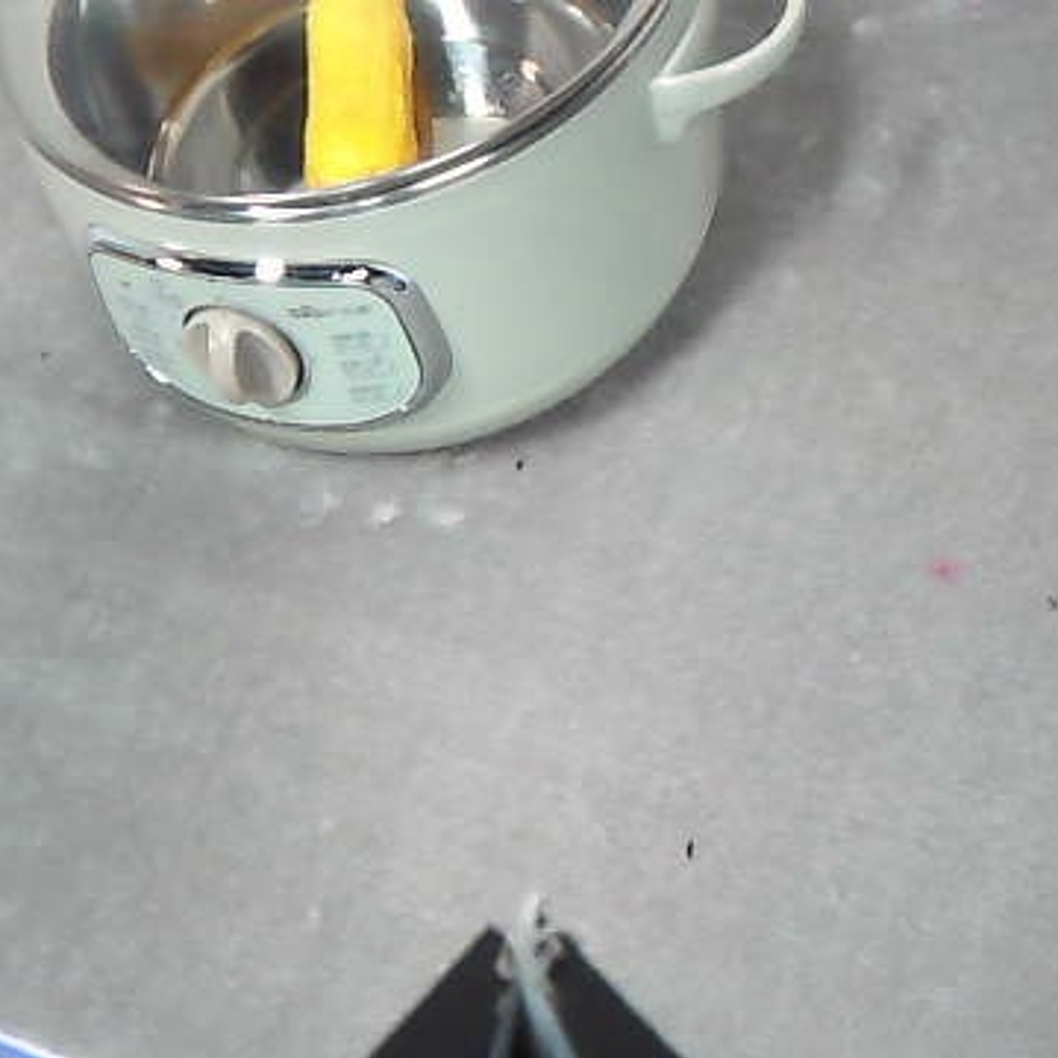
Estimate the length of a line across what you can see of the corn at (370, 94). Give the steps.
Actual size ≈ 3.9 cm
Edge pixels: (307, 94), (415, 94)
Size in pixels = 415 - 307 = 108 px
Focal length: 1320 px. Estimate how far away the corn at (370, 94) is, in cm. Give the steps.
Distance from the camera = focal length · actual size / size in pixels = 1320 · 3.9 / 108 = 47.7 cm
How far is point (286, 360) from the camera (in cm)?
43.0
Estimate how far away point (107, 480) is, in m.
0.520
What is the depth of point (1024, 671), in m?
0.434
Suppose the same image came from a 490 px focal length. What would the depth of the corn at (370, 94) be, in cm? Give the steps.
Distance from the camera = focal length · actual size / size in pixels = 490 · 3.9 / 108 = 17.7 cm
